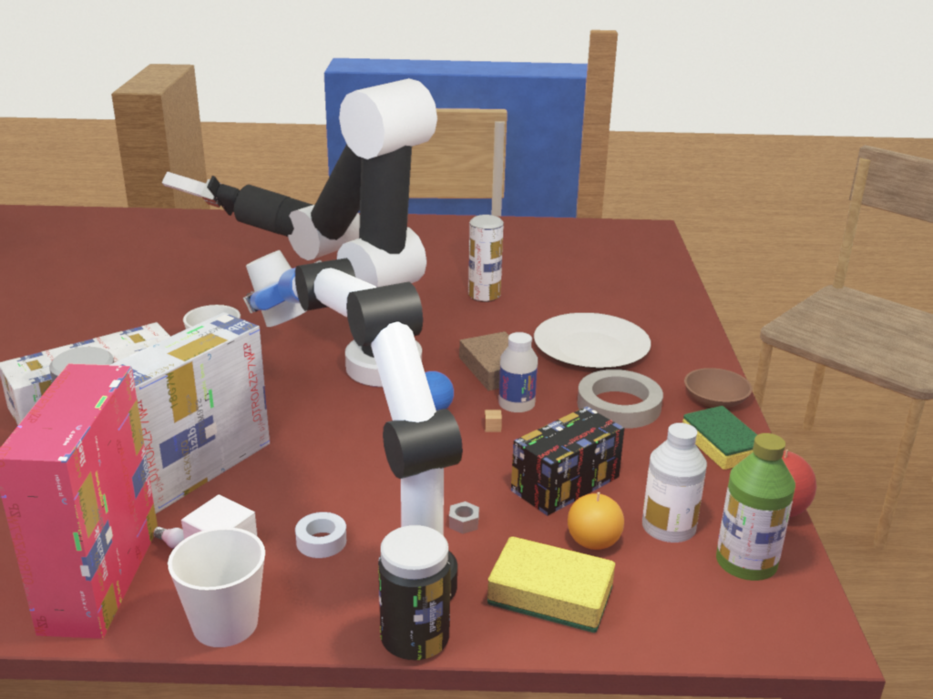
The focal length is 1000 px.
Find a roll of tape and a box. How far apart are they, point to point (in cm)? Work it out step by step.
Roll of tape: at (621, 384), depth ≈ 138.1 cm
Box: at (78, 499), depth ≈ 89.0 cm
Difference in the image plane ≈ 56.6 cm
Depth difference = 138.1 - 89.0 = 49.1 cm
Distance = sqrt(difference in the image plane^2 + depth difference^2) = sqrt(56.6^2 + 49.1^2) = 74.9 cm
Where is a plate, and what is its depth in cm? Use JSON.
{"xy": [592, 339], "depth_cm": 151.2}
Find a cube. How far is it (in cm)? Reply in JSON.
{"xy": [493, 420], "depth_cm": 128.3}
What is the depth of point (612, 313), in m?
1.602
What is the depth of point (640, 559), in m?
1.077
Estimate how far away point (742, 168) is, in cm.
509.6
